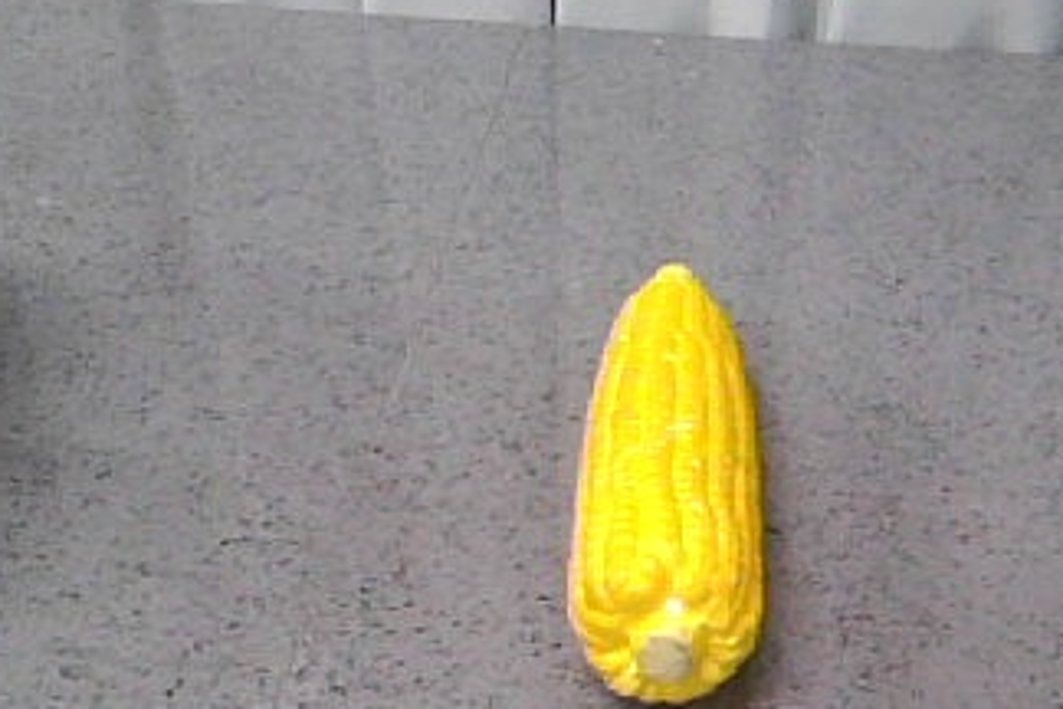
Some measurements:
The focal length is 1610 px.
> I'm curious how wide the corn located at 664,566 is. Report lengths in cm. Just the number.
4.7
